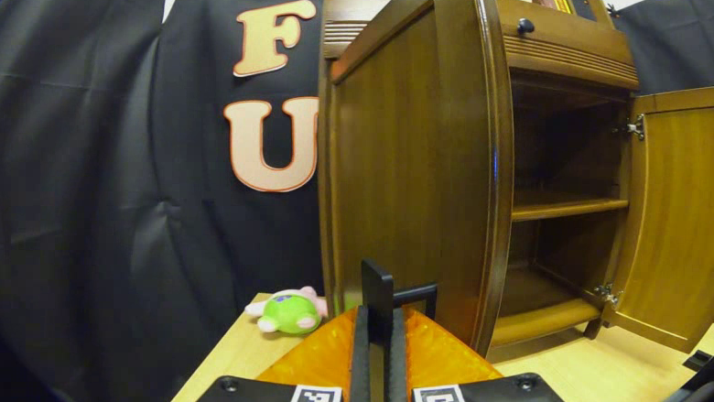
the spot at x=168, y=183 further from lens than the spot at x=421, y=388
yep
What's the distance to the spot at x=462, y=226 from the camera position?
0.131 metres
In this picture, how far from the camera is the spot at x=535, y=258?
0.747 metres
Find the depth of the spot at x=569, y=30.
0.304 metres
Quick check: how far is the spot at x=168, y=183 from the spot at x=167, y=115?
0.250 metres
